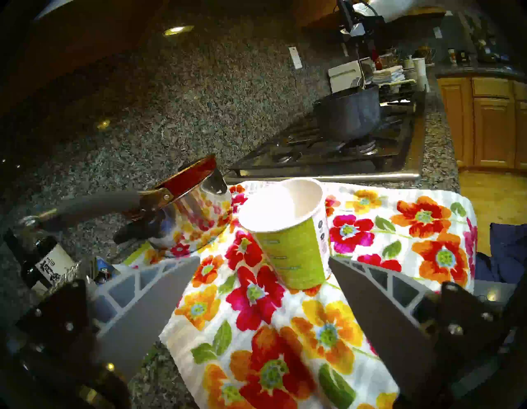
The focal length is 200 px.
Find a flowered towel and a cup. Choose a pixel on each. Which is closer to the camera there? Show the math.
Flowered towel: pixel (249, 341), depth: about 17.9 cm
Cup: pixel (284, 215), depth: about 22.7 cm
Compare the depths: 17.9 < 22.7
Closer to the camera: flowered towel
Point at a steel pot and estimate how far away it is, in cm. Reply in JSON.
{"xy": [185, 212], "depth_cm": 31.2}
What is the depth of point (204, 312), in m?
0.23
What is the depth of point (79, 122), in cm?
38.6
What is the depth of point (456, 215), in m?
0.20
